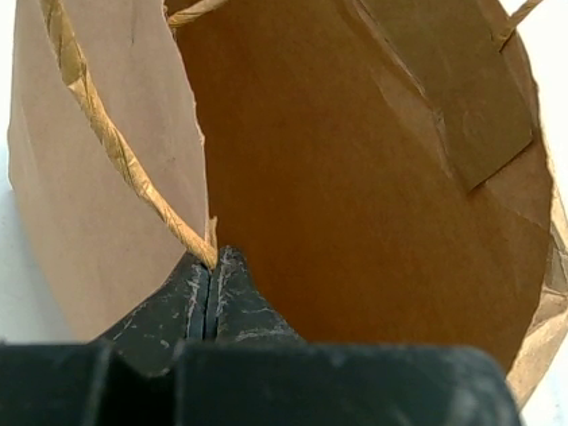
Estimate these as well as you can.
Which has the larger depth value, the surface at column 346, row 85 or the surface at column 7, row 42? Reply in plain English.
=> The surface at column 7, row 42 is the farther one.
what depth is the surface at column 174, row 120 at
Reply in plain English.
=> About 14.5 cm from the camera.
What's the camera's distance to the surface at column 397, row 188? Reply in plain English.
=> It's 25.3 cm away.
